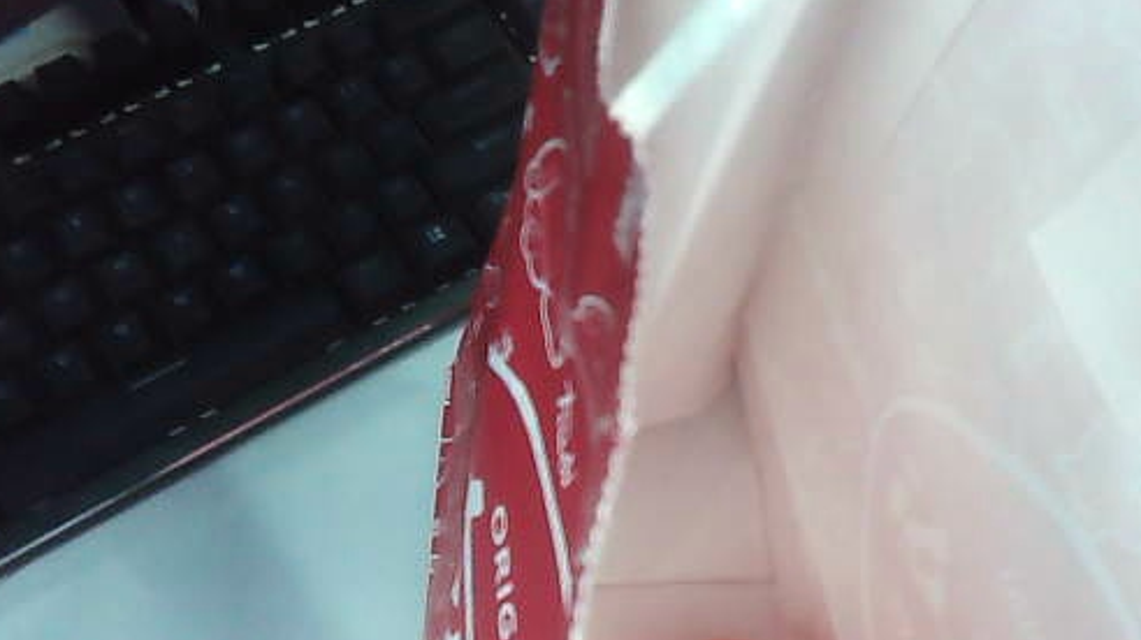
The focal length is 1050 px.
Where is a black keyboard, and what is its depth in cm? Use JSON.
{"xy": [135, 279], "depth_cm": 33.9}
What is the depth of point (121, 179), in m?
0.35
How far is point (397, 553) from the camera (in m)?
0.35
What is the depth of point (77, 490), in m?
0.33
